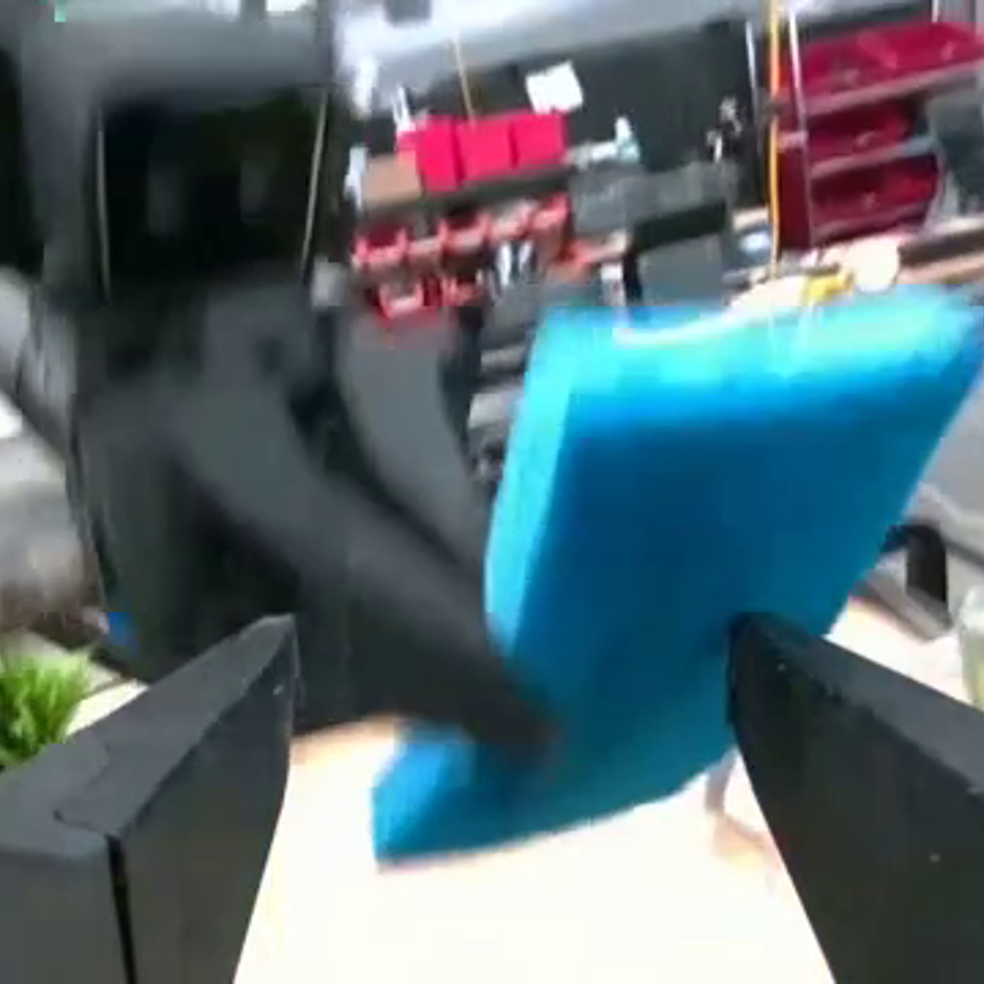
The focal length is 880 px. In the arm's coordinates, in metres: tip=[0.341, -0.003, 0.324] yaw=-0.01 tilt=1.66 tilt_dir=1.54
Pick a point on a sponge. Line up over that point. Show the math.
Sponge: at (717, 520)
Going straight down, the gripper lands at: (504, 644)
Gap right in the image ≈ 0.026 m
Gap up in the image ≈ -0.010 m (measured parallel to the ground, though from here the point appears above the landing spot)
Image right, in the arm's axes = (cos(yaw), sin(yaw)) = (cos(-0.01), sin(-0.01)) = (1.000, -0.010)
Image up, in the arm's axes = (-sin(yaw), cos(yaw)) = (0.010, 1.000)
Move = gap right × image right + gap up × image up = 0.026 × (1.000, -0.010) + (-0.010) × (0.010, 1.000) = (0.026, -0.010) m
New position = tip + move = (0.341, -0.003) + (0.026, -0.010) = (0.367, -0.013) m
Length of the move = √(0.026² + (-0.010)²) = 0.028 m
Lined up before the move (within 0.02 m)? 0.028 ≥ 0.02, so no
